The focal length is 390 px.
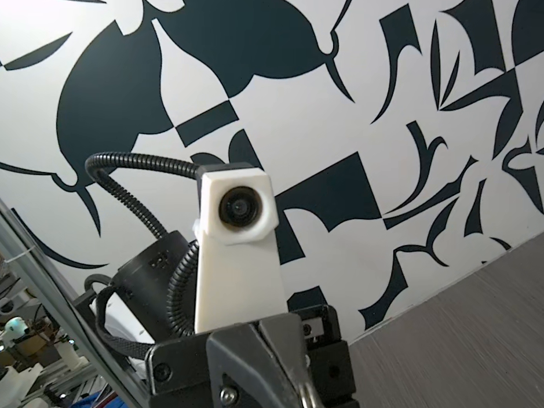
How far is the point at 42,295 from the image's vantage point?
0.676 metres

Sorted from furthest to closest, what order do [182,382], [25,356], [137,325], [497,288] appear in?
[25,356], [497,288], [137,325], [182,382]

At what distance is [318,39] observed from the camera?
0.630m

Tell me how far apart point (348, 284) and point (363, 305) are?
0.194 feet

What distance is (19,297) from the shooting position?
2.887 ft

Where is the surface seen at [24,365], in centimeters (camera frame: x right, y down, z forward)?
(-72.8, 45.4, 125.9)

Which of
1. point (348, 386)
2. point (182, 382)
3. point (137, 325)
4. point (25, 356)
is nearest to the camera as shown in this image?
point (182, 382)

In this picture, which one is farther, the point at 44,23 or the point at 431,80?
the point at 431,80

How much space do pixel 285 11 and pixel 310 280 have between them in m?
0.447

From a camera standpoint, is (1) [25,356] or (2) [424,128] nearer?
(2) [424,128]

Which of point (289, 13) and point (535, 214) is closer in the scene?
point (289, 13)

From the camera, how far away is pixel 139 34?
0.604 meters

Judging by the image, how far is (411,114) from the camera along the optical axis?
68.2 centimetres

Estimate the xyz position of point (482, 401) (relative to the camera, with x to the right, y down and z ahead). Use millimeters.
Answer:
(290, 254, 495)

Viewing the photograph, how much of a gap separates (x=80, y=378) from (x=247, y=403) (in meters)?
1.105

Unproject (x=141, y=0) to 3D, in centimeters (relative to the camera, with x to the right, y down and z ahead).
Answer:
(-18.1, -27.2, 59.3)

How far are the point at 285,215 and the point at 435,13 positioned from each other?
1.369 feet

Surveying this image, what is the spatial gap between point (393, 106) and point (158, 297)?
0.550 m

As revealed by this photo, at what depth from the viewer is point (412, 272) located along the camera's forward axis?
30.51 inches

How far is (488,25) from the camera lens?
0.651m

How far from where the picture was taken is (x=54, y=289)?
67.9 cm

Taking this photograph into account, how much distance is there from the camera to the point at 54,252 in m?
0.684

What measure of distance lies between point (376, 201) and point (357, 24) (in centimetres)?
29.4
